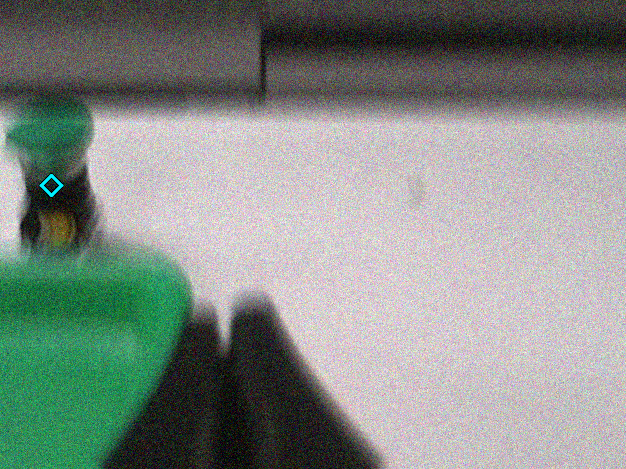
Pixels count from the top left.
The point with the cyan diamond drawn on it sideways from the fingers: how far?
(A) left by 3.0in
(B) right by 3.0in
A

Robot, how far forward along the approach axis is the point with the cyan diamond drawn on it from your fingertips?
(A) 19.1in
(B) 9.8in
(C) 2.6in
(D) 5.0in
B

